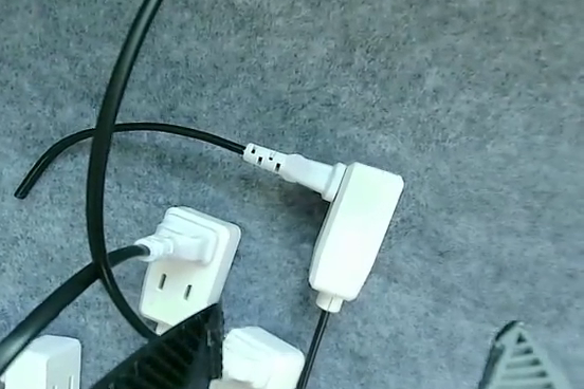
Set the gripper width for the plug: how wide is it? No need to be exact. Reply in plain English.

roughly 2 cm

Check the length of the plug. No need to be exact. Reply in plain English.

5 cm end to end.

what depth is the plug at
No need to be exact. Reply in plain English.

Depth: 17 cm.

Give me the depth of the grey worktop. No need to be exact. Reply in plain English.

18 cm.

